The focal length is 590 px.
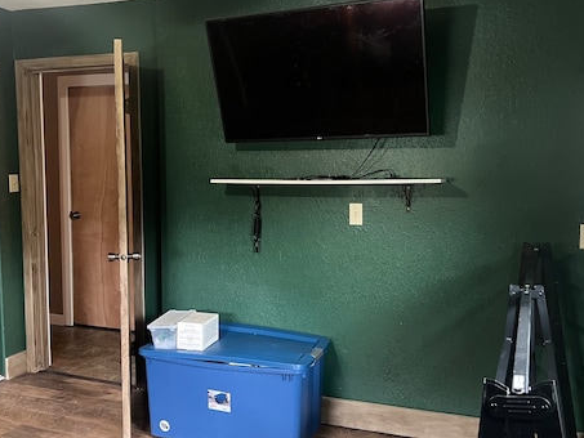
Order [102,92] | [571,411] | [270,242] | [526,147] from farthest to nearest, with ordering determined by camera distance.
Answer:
[102,92] > [270,242] > [526,147] > [571,411]

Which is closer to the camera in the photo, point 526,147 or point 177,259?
point 526,147

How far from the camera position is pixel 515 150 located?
2736 mm

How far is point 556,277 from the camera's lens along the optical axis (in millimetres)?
2640

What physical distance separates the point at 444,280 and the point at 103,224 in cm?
299

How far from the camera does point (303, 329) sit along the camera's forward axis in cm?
319

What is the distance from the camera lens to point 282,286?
3.21 m

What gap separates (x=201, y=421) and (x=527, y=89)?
2.22m

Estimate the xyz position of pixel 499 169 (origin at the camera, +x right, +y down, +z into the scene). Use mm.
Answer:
(974, -233, 2768)

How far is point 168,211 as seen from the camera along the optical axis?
11.3ft

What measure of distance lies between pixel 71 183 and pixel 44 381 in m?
1.74

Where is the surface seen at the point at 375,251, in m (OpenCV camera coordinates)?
(0.43, 0.17, 3.01)

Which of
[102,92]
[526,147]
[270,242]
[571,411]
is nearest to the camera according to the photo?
[571,411]

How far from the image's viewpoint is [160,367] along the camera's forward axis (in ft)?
9.75

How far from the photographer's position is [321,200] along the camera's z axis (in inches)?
122

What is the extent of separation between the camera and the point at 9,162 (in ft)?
12.3

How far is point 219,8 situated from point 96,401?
7.77 ft

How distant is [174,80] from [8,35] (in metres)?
1.26

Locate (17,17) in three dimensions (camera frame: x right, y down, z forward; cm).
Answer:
(-175, -129, 375)

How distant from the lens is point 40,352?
395 cm

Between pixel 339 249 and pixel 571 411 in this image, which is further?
pixel 339 249

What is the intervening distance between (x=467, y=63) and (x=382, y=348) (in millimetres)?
1470

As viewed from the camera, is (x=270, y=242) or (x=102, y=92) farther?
(x=102, y=92)
